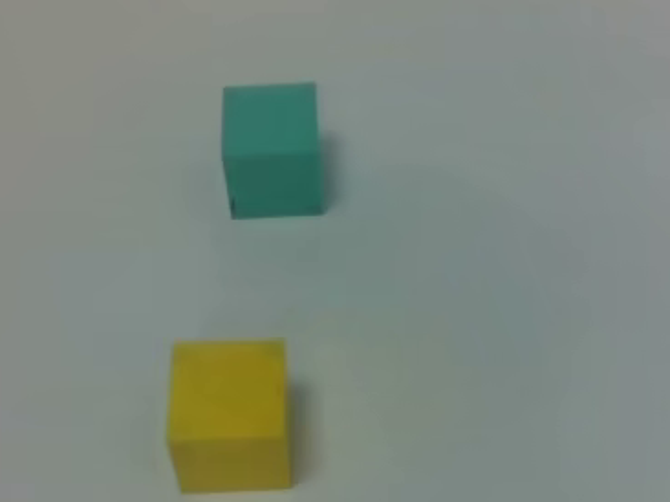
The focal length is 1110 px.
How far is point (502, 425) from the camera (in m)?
0.406
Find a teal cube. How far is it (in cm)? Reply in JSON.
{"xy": [273, 162], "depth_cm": 43.6}
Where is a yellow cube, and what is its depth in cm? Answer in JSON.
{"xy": [227, 391], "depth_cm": 36.9}
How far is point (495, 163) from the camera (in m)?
0.489
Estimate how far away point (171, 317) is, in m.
0.438
